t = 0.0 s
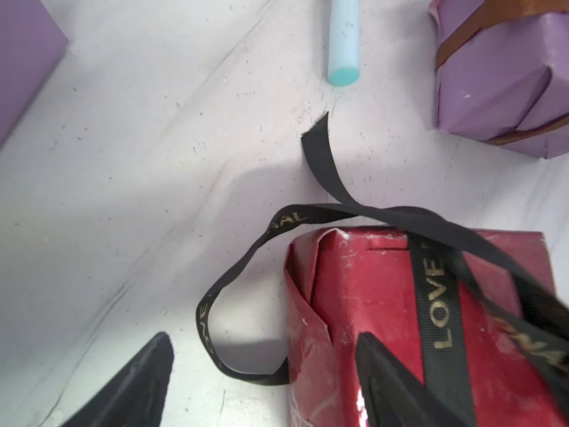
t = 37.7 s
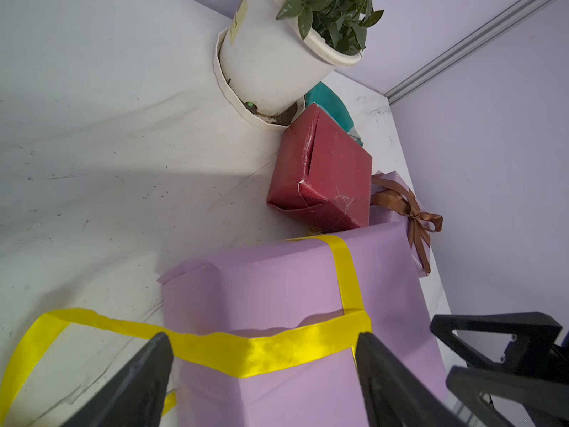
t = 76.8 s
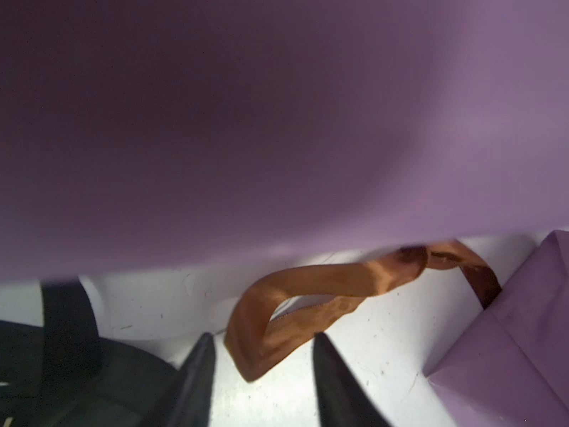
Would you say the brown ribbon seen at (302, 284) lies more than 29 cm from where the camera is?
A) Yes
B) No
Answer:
B
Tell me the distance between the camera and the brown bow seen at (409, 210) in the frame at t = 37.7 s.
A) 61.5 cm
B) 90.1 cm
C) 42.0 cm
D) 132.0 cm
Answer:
C
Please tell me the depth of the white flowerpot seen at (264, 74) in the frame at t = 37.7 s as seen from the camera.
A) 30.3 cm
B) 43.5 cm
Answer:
A
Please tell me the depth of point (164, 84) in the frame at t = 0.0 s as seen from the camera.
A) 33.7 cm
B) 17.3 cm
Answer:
B
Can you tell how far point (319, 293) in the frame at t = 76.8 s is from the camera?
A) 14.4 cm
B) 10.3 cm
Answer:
A
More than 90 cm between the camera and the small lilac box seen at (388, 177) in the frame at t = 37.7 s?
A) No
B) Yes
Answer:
A
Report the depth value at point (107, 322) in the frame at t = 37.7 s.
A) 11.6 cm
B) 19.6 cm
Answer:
B
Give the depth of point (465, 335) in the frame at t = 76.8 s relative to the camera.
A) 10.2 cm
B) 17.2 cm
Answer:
B
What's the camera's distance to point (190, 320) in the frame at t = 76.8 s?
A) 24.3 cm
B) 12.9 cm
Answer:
B
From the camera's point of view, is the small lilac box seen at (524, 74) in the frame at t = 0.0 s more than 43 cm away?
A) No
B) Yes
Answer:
A
